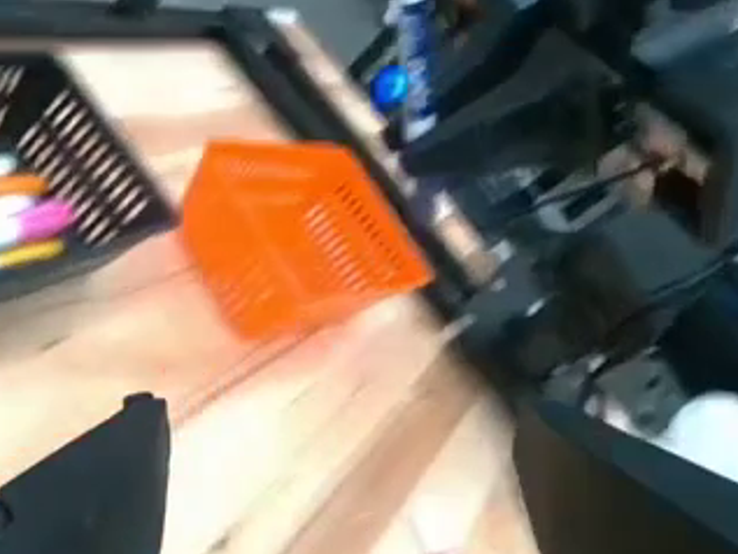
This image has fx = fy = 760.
Query: Estimate, in the real 3D scene, the distance from pixel (217,331) to pixel (660,292).
Result: Around 0.307 meters.
Query: What's the straight distance from pixel (385,171) over to pixel (727,429)?
Result: Around 0.345 meters.
Query: the camera and pixel (385,171) less than 1.4 meters apart? Yes or no?
Result: Yes.
Query: I'm checking: pixel (727,429) further than 0.6 meters from the camera? Yes or no?
Result: No.
Query: Now find how far pixel (233,524) is from pixel (287,75).
Result: Around 0.431 meters.
Query: Identify whichever of pixel (217,331) and pixel (660,292) lies farther from the camera.
Result: Pixel (660,292).
Query: Estimate the camera's range to pixel (669,287).
Result: Around 0.535 meters.
